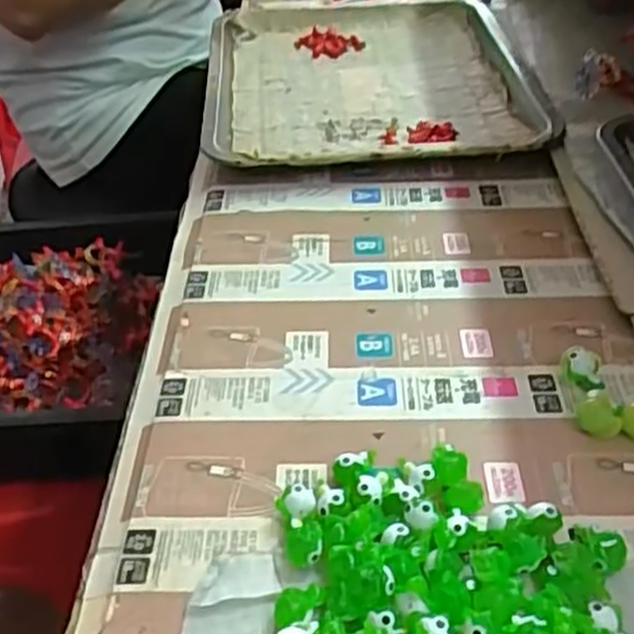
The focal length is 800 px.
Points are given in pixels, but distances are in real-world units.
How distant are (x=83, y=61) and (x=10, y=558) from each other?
0.611 meters

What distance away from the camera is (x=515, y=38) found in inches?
29.73

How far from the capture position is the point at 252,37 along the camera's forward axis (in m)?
0.780

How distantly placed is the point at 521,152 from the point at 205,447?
0.319 m

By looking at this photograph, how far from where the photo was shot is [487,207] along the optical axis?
21.22 inches

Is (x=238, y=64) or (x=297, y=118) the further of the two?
(x=238, y=64)

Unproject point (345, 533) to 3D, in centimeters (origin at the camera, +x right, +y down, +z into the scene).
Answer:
(1.1, 8.8, 32.4)

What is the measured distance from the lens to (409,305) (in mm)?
463

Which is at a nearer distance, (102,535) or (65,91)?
(102,535)

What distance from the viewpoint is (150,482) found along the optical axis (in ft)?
1.209

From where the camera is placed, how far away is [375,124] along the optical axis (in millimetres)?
634

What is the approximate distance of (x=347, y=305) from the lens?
1.527 ft

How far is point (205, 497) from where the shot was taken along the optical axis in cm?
36.2

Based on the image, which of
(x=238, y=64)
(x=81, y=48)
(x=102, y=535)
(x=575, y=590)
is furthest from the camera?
(x=81, y=48)

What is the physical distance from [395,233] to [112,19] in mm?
634

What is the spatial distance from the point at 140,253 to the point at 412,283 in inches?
19.83

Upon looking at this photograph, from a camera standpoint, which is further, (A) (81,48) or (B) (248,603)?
(A) (81,48)

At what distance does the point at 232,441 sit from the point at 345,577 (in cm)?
10.3

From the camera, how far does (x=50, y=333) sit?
2.483 ft

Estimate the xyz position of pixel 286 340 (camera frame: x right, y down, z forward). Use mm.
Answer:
(-17, 13, 440)

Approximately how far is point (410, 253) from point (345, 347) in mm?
95

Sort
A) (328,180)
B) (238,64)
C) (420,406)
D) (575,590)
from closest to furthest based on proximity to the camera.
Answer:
(575,590), (420,406), (328,180), (238,64)

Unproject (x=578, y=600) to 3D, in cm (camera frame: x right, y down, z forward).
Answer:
(9.8, 10.7, 29.9)
